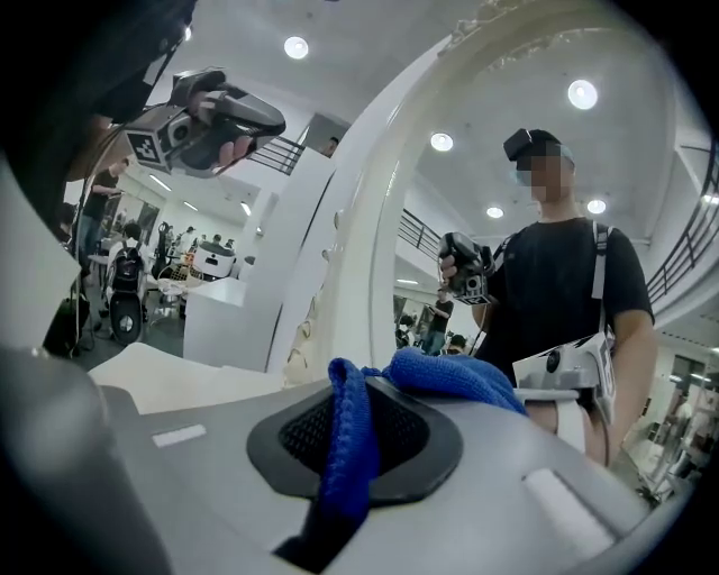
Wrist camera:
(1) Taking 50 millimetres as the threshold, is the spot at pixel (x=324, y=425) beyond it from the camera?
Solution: Yes
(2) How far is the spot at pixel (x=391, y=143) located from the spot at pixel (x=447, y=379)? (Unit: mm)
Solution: About 282 millimetres
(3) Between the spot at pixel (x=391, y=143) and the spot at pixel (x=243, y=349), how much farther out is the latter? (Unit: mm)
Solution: About 770 millimetres
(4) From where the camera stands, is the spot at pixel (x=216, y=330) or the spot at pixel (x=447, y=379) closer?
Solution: The spot at pixel (x=447, y=379)
